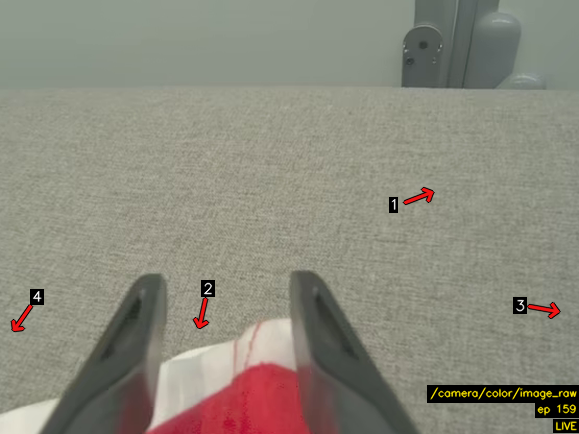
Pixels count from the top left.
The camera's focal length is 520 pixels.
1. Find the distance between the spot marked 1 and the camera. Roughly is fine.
The camera is 0.19 m from the spot marked 1.
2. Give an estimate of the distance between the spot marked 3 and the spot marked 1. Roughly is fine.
It comes to 0.06 m.
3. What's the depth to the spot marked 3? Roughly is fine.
Roughly 0.16 m.
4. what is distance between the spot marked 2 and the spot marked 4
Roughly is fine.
About 0.07 m, straight-line.
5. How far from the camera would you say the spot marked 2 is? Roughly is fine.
Depth: 0.16 m.
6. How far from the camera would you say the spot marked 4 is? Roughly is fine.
The camera is 0.17 m from the spot marked 4.
